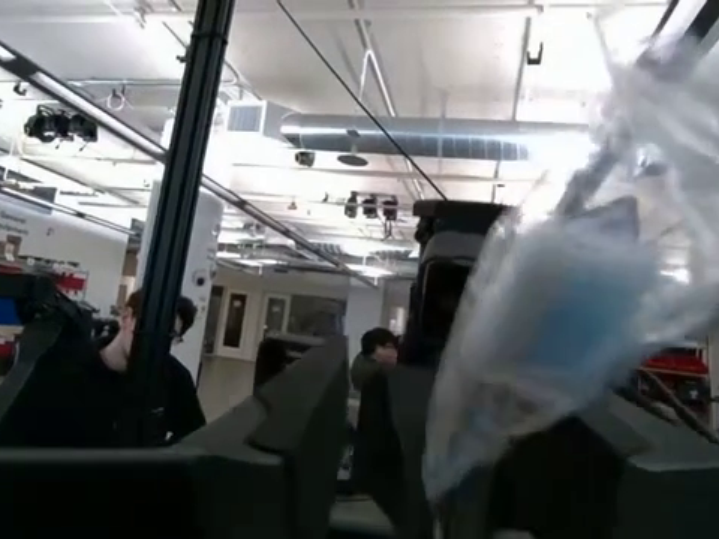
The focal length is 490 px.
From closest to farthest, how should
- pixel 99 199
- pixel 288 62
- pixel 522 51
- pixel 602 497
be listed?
pixel 602 497 < pixel 522 51 < pixel 288 62 < pixel 99 199

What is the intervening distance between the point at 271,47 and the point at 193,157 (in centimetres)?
285.2

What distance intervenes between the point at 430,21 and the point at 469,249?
2.85 m

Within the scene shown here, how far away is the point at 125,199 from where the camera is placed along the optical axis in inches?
207.95

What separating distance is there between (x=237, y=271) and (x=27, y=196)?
7.573 feet

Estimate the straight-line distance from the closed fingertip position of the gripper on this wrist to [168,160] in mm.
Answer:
558

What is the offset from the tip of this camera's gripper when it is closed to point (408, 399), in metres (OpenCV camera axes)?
(0.005, 0.032, 0.081)

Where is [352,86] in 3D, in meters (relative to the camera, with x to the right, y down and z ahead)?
(-0.044, -1.269, 3.367)

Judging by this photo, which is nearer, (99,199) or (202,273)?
(202,273)

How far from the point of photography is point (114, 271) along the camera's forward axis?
528.7 cm

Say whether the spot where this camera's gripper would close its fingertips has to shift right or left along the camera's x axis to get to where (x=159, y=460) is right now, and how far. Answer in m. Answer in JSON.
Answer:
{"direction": "left", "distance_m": 0.028}

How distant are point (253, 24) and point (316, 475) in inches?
129.64

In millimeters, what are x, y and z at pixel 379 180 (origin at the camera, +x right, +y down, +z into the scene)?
(197, -854, 4670)

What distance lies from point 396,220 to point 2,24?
332.5cm

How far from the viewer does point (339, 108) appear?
366.9 cm

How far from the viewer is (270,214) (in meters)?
5.00

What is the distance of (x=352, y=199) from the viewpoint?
4.75 m

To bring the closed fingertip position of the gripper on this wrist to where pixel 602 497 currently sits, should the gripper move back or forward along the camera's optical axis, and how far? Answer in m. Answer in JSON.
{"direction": "back", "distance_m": 0.047}

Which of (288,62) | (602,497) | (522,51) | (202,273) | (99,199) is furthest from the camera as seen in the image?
(99,199)

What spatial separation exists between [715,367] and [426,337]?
18.926 ft

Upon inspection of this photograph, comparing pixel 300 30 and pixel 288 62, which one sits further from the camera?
pixel 288 62

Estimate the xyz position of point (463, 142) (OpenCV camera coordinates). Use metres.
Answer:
(0.726, -0.880, 3.364)

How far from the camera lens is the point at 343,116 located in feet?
11.39

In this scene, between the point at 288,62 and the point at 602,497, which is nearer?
the point at 602,497

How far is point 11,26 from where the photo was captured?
3061 millimetres

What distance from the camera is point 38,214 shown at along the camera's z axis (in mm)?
5079

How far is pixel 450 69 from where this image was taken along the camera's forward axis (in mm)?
3066
